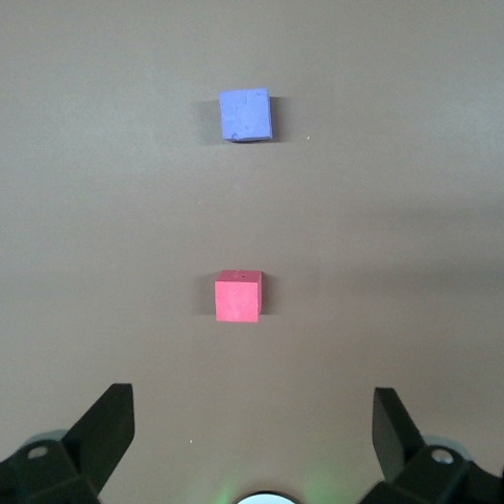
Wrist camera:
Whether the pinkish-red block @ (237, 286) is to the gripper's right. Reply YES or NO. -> NO
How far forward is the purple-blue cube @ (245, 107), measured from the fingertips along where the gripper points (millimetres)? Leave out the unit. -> 368
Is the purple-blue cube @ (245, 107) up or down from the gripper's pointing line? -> up
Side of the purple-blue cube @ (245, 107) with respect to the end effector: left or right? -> left
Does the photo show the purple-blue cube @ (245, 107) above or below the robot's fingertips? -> above
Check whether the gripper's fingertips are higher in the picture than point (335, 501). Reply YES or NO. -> YES
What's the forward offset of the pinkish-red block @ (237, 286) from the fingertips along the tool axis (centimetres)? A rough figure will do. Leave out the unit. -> 40
